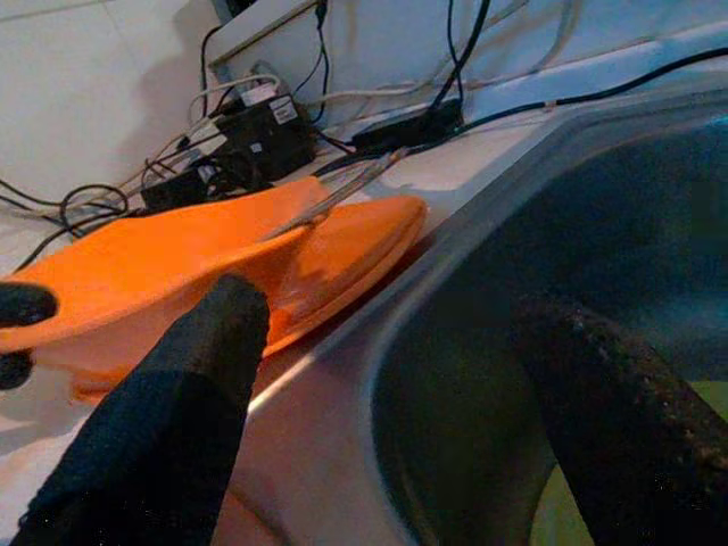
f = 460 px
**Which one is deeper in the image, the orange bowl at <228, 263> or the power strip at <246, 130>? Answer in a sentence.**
Given the power strip at <246, 130> and the orange bowl at <228, 263>, the farther one from the lens is the power strip.

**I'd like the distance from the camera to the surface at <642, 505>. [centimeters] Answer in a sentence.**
The surface at <642, 505> lies at roughly 6.4 cm from the camera.

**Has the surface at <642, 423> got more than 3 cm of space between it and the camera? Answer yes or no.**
yes

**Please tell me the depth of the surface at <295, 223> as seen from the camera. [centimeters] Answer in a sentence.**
The camera is separated from the surface at <295, 223> by 19.6 cm.

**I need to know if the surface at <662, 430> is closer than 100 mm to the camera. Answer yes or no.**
yes

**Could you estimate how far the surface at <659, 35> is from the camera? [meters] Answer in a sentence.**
Along the camera's viewing axis, the surface at <659, 35> is 0.379 m out.

